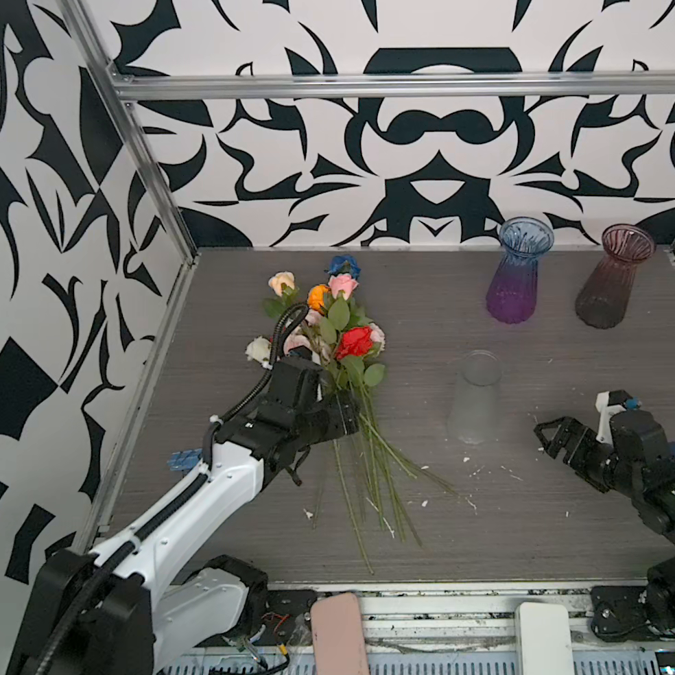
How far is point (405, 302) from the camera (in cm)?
112.6
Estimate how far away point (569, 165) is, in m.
1.123
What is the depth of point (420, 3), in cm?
87.3
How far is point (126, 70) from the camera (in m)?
0.952
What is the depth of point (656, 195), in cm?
118.9
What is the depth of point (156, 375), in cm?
107.5
